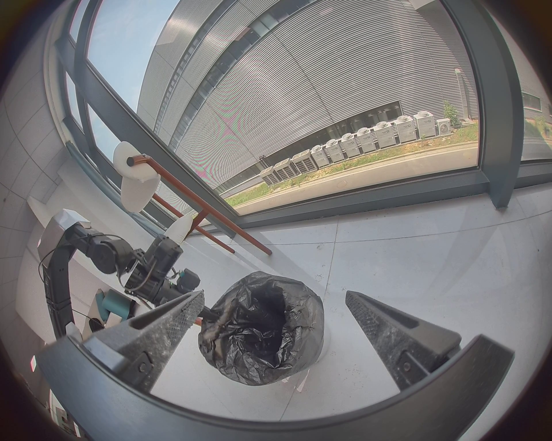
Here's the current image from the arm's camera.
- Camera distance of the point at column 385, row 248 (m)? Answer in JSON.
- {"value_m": 0.414}
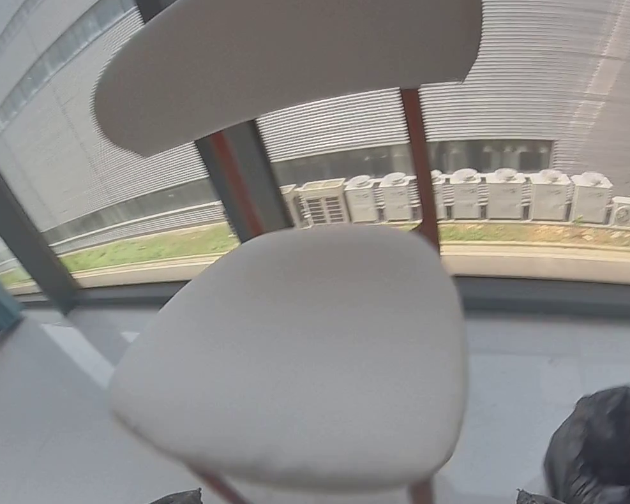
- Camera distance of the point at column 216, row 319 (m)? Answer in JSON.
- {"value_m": 0.372}
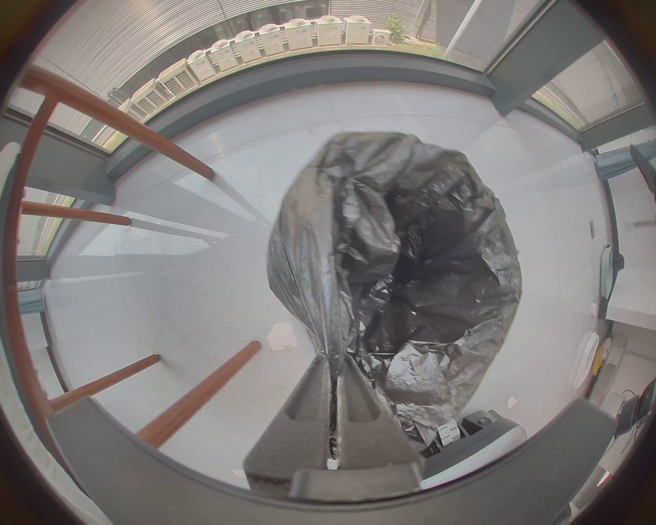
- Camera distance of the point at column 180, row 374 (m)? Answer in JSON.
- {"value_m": 0.366}
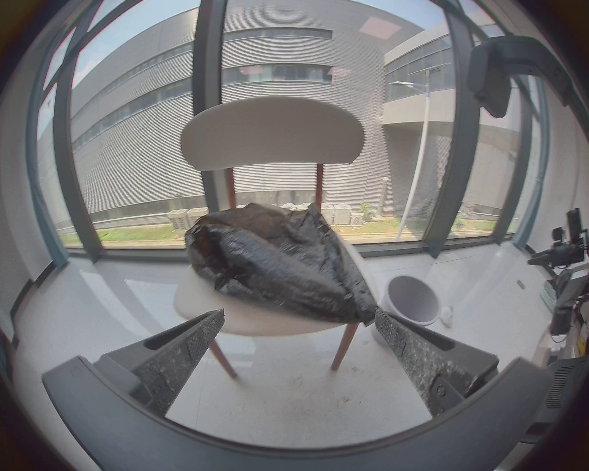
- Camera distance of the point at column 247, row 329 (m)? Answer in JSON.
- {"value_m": 0.211}
